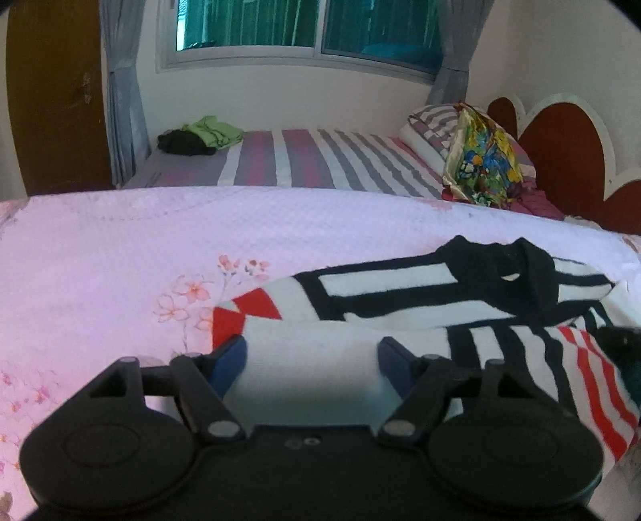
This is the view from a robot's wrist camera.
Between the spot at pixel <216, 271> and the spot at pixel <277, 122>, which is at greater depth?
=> It would be the spot at pixel <277, 122>.
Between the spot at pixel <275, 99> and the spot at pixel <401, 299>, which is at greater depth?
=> It would be the spot at pixel <275, 99>.
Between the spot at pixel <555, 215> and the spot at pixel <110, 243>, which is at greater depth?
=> It would be the spot at pixel <555, 215>.
